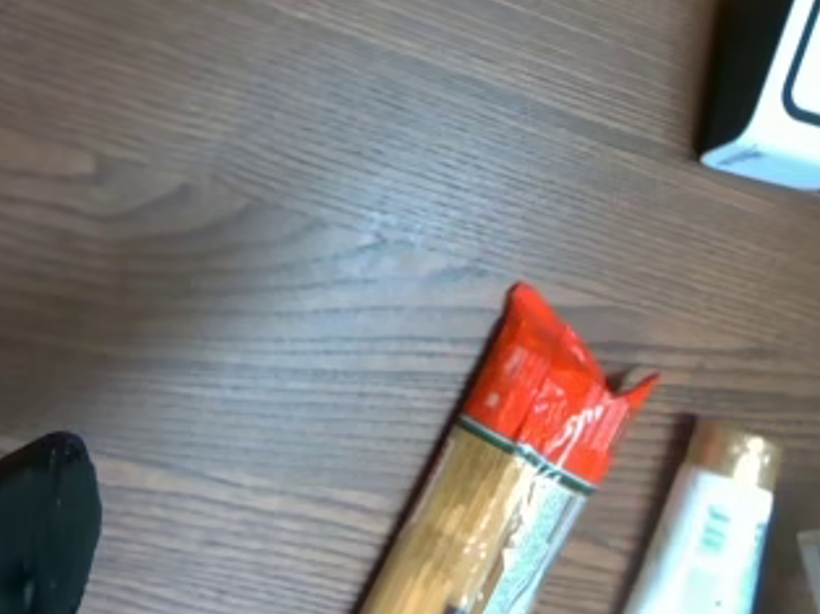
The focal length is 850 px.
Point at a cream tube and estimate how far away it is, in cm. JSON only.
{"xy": [695, 583], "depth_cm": 43.1}
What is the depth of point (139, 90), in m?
0.38
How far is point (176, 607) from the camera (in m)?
0.37
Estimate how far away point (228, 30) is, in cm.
39.3
